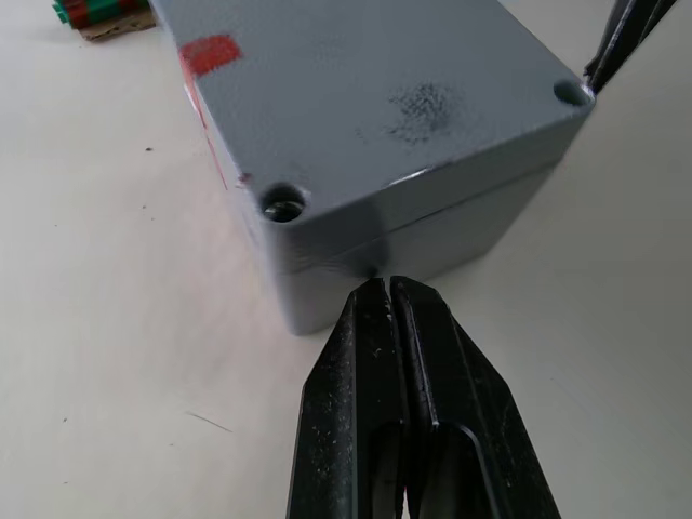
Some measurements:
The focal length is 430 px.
> Determine whether the surface at (250, 178) is positioned at a distance of less than 100 millimetres from the camera. (yes/no)
Yes
> Determine whether the surface at (401, 52) is positioned at a distance of less than 65 millimetres from the camera. (yes/no)
No
> Determine whether the surface at (225, 440) is positioned at a distance of less than 250 millimetres from the camera. (yes/no)
Yes
